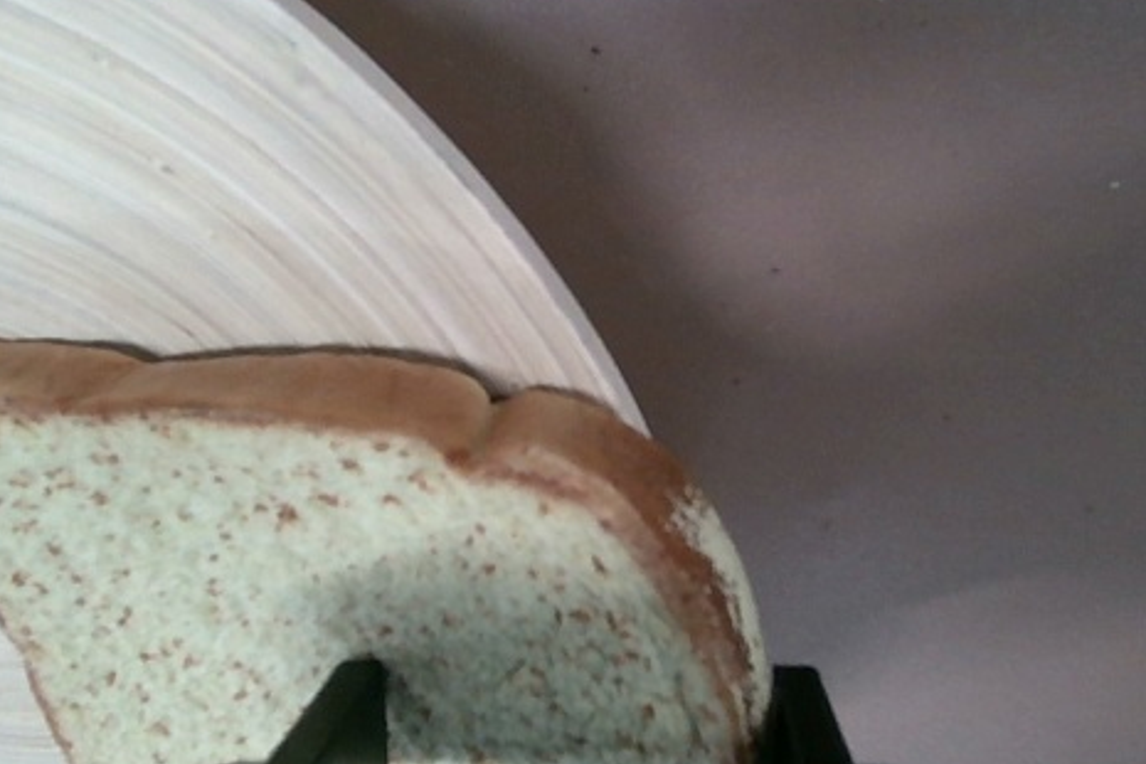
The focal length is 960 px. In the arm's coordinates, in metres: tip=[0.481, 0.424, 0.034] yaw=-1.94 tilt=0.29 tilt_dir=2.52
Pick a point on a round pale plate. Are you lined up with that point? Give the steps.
Round pale plate: pixel (119, 141)
Spot straight below the gripper: (586, 708)
Gap right in the picture ≈ -0.063 m
Gap up in the picture ≈ 0.096 m
Picture right, in the arm's axes = (cos(yaw), sin(yaw)) = (cos(-1.94), sin(-1.94)) = (-0.361, -0.933)
Picture up, in the arm's axes = (-sin(yaw), cos(yaw)) = (0.933, -0.361)
Move = gap right × picture right + gap up × picture up = -0.063 × (-0.361, -0.933) + 0.096 × (0.933, -0.361) = (0.112, 0.024) m
Target = tip + move = (0.481, 0.424) + (0.112, 0.024) = (0.593, 0.448) m
Distance to move = √(0.112² + 0.024²) = 0.115 m
Lined up (within 0.02 m)? 0.115 ≥ 0.02, so no
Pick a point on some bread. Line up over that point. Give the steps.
Bread: pixel (195, 531)
Spot straight below the gripper: (586, 708)
Gap right in the picture ≈ -0.055 m
Gap up in the picture ≈ 0.041 m
Picture right, in the arm's axes = (cos(yaw), sin(yaw)) = (cos(-1.94), sin(-1.94)) = (-0.361, -0.933)
Picture up, in the arm's axes = (-sin(yaw), cos(yaw)) = (0.933, -0.361)
Move = gap right × picture right + gap up × picture up = -0.055 × (-0.361, -0.933) + 0.041 × (0.933, -0.361) = (0.058, 0.037) m
Target = tip + move = (0.481, 0.424) + (0.058, 0.037) = (0.539, 0.461) m
Distance to move = √(0.058² + 0.037²) = 0.069 m
Lined up to begin with (within 0.02 m)? 0.069 ≥ 0.02, so no
